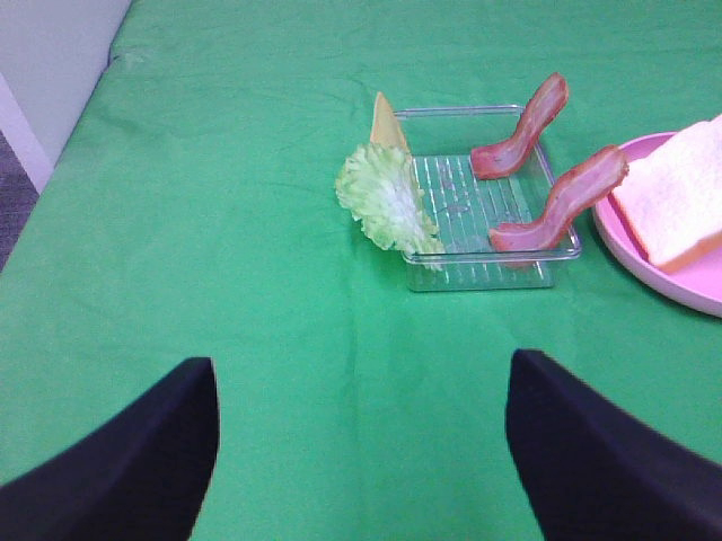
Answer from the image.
- Which of the point at x=309, y=20 and the point at x=643, y=512 is the camera farther from?
= point at x=309, y=20
- How far back from the lens is the point at x=637, y=357 in cm? Digits only.
= 41.0
- Camera distance of the point at x=625, y=85 in cm? Digits only.
= 65.1
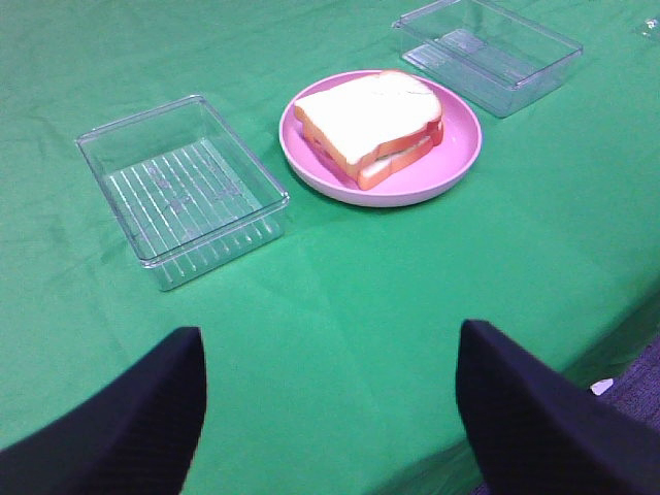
- Which of the point at x=57, y=69 and the point at x=496, y=432 is the camera farther from?
= point at x=57, y=69
- How far back from the lens is the point at x=218, y=105 in cm? Digits only.
= 61.5
- Camera distance of the point at x=576, y=366 in cm? Digits only.
= 41.3
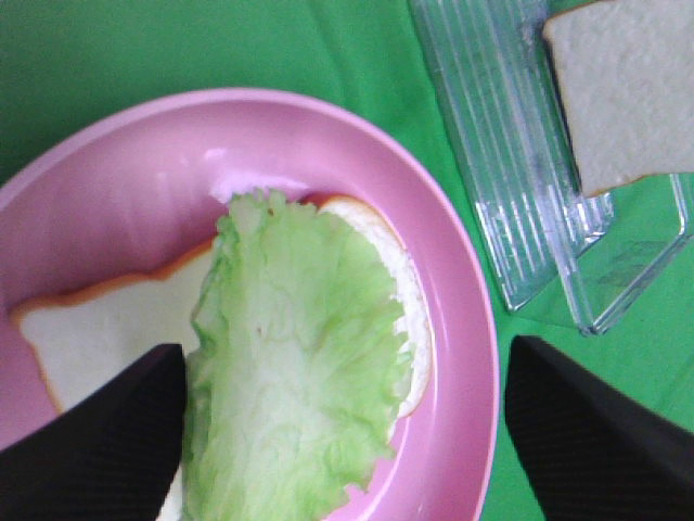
- Which of the point at x=669, y=125 and the point at x=238, y=176 is the camera farther from?
= point at x=669, y=125
- How far back from the lens is the point at x=321, y=167 in cm? Digits only.
= 20.2
- Camera distance of the point at x=409, y=230 in cm? Digits only.
= 22.4
